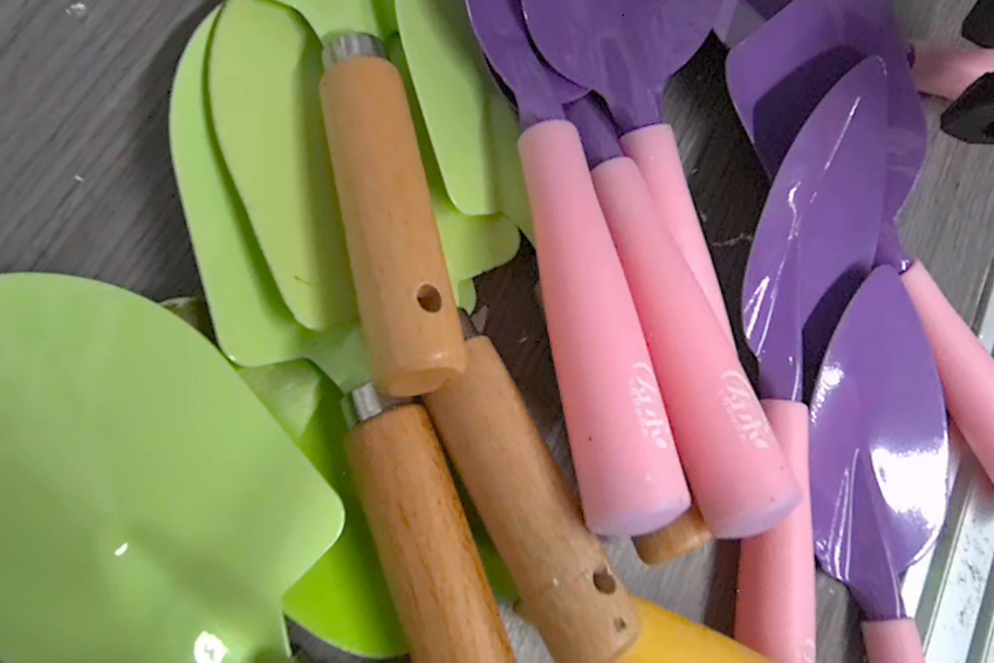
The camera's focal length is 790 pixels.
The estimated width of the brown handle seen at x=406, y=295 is 0.020 meters.
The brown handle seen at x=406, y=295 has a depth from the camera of 0.174 meters.
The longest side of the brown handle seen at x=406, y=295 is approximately 0.080 meters.
